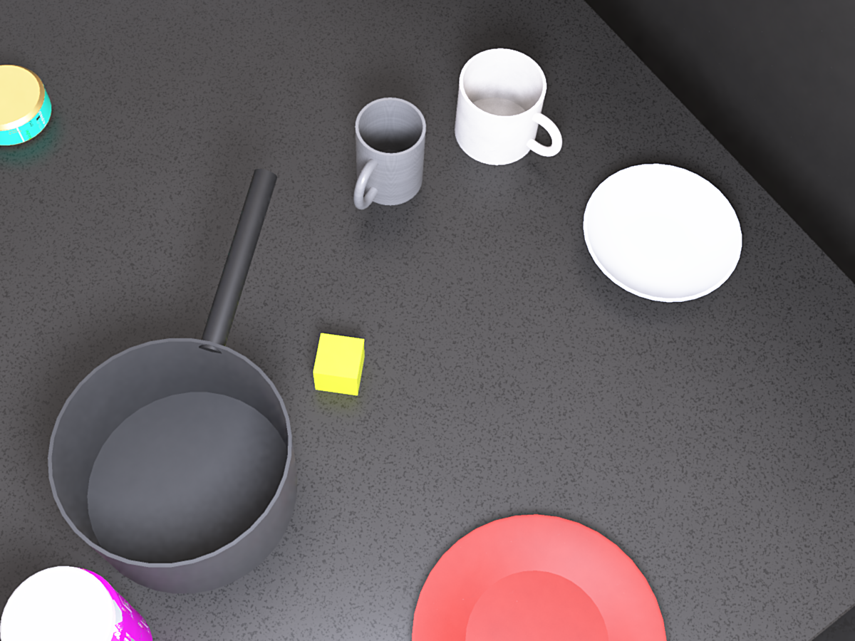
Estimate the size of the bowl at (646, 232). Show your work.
Physical size ≈ 16.0 cm
Opposite edges: (584, 232), (740, 232)
Size in pixels = 740 - 584 = 156 px
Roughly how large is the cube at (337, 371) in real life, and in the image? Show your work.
Physical size ≈ 5.4 cm
Opposite edges: (335, 392), (342, 337)
Size in pixels = √((342 - 335)² + (392 - 337)²) = 55 px
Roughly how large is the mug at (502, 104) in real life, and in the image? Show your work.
Physical size ≈ 11.8 cm
Opposite edges: (493, 49), (512, 161)
Size in pixels = √((512 - 493)² + (161 - 49)²) = 114 px
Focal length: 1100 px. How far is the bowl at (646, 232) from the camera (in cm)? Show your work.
Depth = focal length · physical size / size in pixels = 1100 · 16.0 / 156 = 112.8 cm
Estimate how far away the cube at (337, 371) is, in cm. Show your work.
Depth = focal length · physical size / size in pixels = 1100 · 5.4 / 55 = 108.0 cm
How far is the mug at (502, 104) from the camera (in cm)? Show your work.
Depth = focal length · physical size / size in pixels = 1100 · 11.8 / 114 = 113.9 cm
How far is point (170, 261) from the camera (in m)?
1.12
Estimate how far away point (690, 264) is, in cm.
113.9
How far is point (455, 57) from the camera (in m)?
1.25
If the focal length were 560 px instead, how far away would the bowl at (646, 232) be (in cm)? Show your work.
Depth = focal length · physical size / size in pixels = 560 · 16.0 / 156 = 57.4 cm
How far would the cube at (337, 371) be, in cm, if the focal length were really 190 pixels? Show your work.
Depth = focal length · physical size / size in pixels = 190 · 5.4 / 55 = 18.7 cm
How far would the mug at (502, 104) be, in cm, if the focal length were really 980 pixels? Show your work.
Depth = focal length · physical size / size in pixels = 980 · 11.8 / 114 = 101.4 cm
